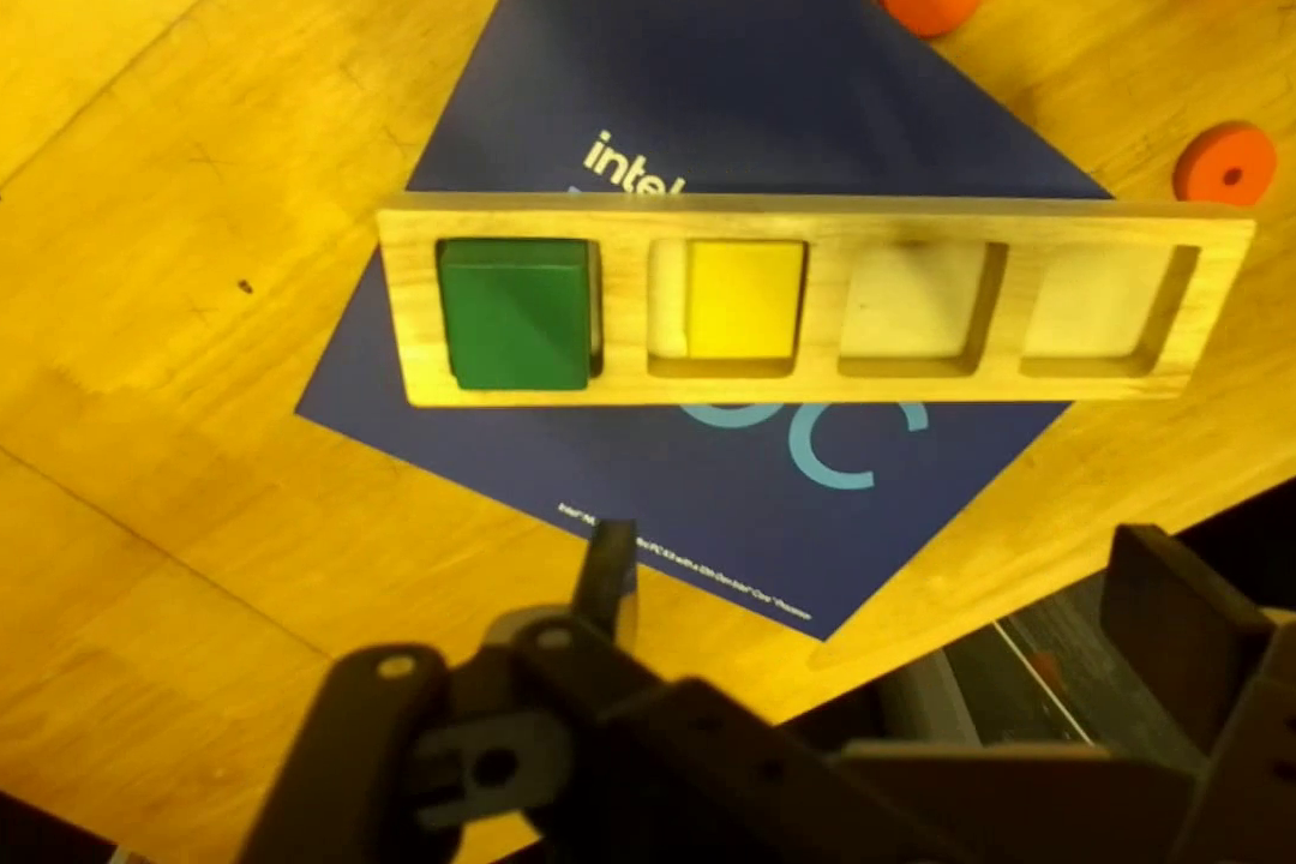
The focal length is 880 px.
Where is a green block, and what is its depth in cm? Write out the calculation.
Pixel: (516, 316)
Opposite edges: (519, 238), (519, 390)
Apparent span = 390 - 238 = 152 px
Actual span ≈ 3.7 cm
Distance = focal length * actual span / apparent span = 880 * 3.7 / 152 = 21.4 cm
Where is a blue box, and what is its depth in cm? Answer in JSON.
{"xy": [730, 108], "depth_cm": 20.7}
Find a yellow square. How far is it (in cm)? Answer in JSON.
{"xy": [748, 301], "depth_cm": 22.3}
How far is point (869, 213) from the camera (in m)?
0.212
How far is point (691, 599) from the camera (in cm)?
46.9
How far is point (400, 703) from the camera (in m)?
0.100
